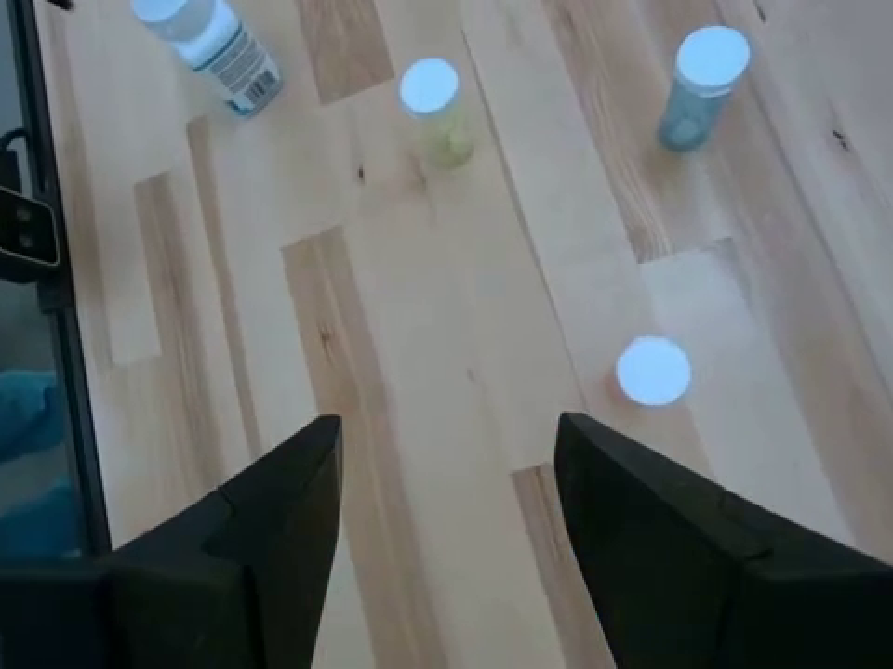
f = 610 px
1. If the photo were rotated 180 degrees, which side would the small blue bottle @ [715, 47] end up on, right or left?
left
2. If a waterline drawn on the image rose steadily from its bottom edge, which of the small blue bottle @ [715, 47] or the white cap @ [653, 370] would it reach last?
the small blue bottle
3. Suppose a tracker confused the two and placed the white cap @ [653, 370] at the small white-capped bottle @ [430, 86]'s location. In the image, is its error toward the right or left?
left
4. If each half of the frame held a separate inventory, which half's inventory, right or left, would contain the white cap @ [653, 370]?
right
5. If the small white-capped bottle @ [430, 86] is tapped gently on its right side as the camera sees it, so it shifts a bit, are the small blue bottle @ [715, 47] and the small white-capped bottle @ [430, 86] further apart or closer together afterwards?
further apart
